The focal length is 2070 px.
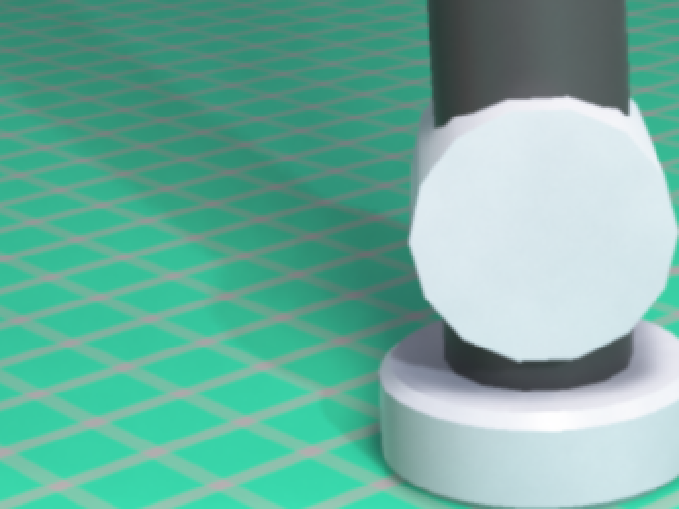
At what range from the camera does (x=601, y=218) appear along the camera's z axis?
2.089 feet

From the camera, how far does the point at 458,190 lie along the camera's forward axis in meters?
0.64

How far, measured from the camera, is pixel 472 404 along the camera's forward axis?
26.05 inches

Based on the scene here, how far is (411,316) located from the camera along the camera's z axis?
846 mm

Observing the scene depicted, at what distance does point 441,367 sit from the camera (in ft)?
2.28

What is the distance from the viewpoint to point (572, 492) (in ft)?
2.15

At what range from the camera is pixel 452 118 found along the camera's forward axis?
25.85 inches

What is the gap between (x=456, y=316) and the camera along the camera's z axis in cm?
64.9
